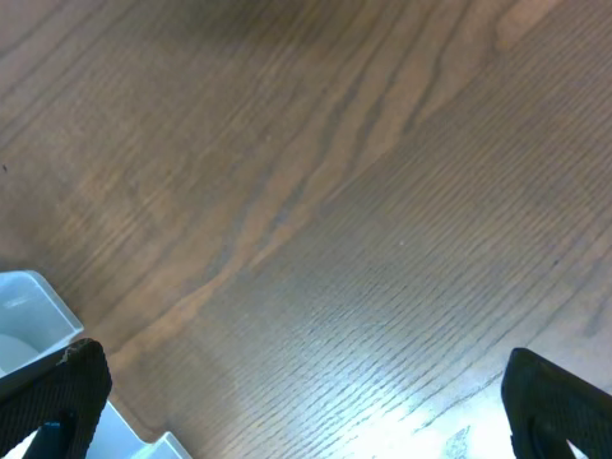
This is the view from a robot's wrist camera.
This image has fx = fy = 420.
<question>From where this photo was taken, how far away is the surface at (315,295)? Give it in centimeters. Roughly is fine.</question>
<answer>Approx. 29 cm.</answer>
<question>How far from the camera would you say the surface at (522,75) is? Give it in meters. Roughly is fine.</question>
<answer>Approx. 0.26 m.</answer>
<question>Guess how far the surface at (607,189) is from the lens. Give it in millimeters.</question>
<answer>Approx. 262 mm.</answer>
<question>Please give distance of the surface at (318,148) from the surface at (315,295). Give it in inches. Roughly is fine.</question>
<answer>Approx. 4 in.</answer>
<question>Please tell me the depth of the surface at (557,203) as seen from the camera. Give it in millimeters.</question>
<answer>Approx. 267 mm.</answer>
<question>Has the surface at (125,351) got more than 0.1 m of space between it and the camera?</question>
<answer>Yes.</answer>
